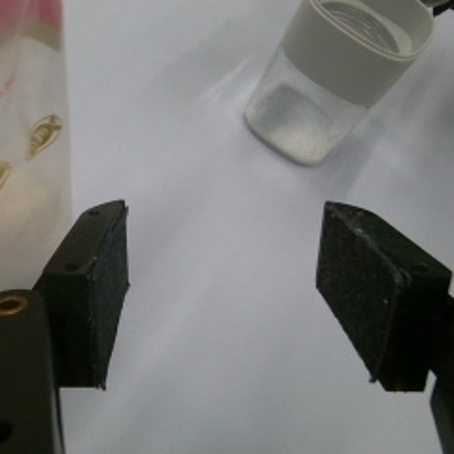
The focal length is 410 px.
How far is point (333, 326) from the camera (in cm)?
24.6
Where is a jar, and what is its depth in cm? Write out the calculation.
Position in the image: (331, 80)
Edge pixels: (288, 28), (378, 101)
Size in the image = sqrt((378 - 288)^2 + (101 - 28)^2) = 116 px
Actual size ≈ 6.8 cm
Distance = focal length * actual size / size in the image = 410 * 6.8 / 116 = 24.0 cm
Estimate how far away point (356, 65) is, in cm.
22.5
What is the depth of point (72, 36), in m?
0.31
